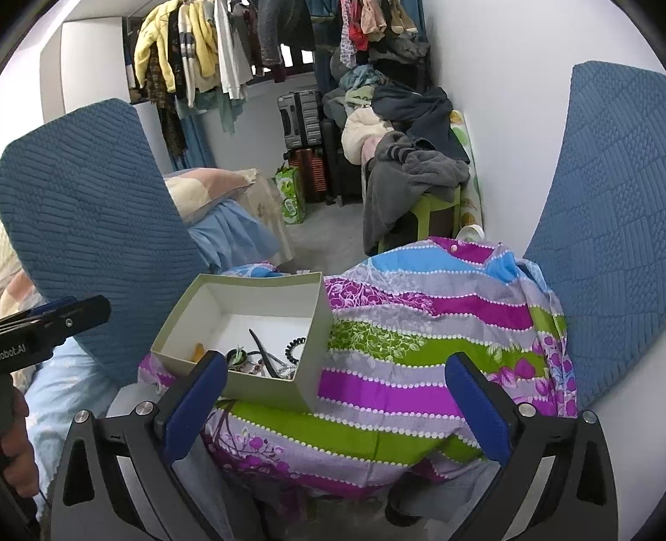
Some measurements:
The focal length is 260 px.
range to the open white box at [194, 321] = 17 in.
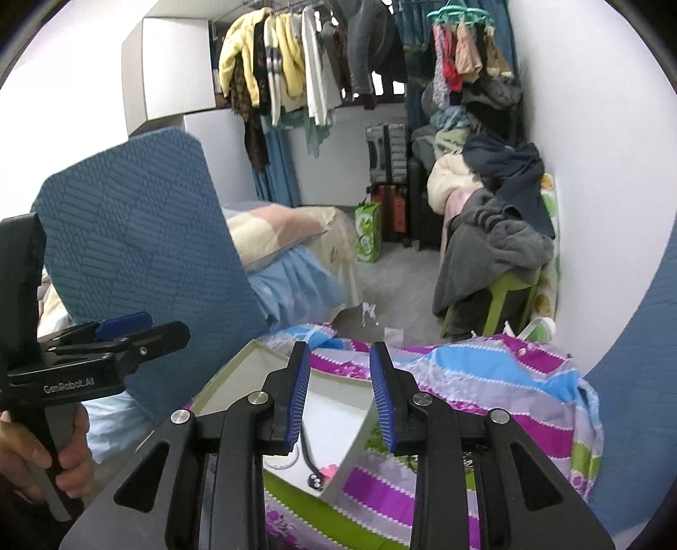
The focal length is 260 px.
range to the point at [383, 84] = 44 in.
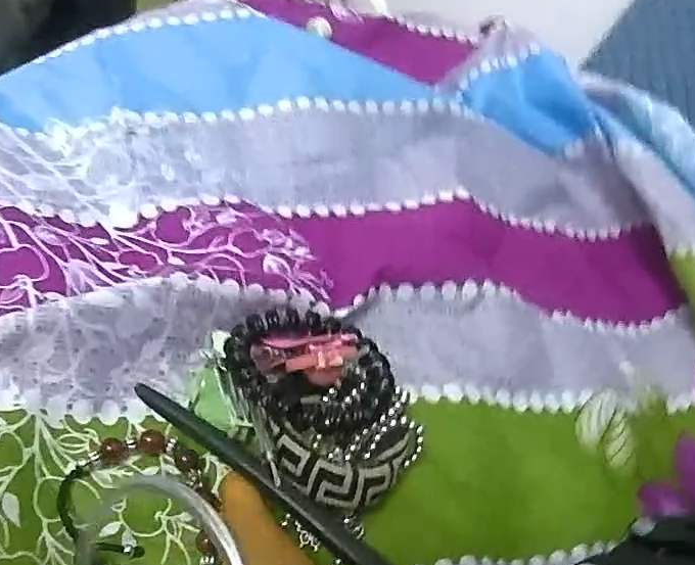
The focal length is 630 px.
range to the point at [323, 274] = 9 in.
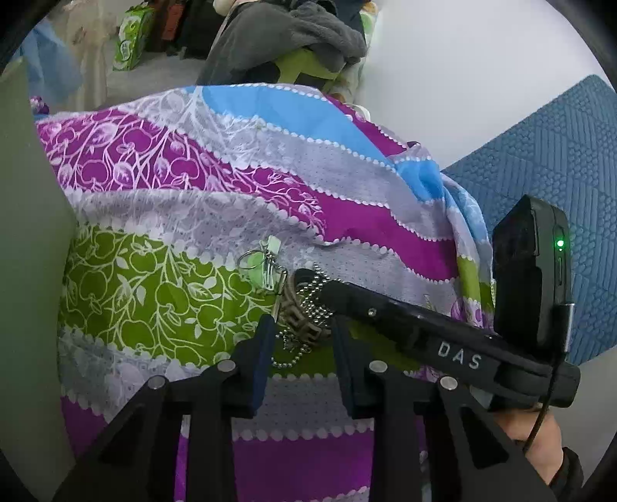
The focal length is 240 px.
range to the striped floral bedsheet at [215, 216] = 5 in.
